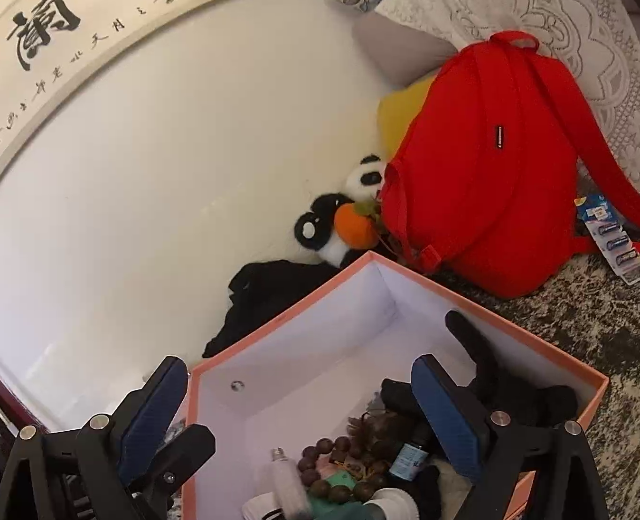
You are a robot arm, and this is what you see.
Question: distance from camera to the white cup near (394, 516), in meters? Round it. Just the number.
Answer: 0.15

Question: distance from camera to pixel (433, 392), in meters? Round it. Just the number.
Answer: 0.09

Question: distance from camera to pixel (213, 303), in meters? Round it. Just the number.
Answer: 0.70

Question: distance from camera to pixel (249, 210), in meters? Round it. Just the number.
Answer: 0.69

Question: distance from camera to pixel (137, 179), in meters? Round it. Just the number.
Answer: 0.59

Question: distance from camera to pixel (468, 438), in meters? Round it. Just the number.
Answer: 0.06

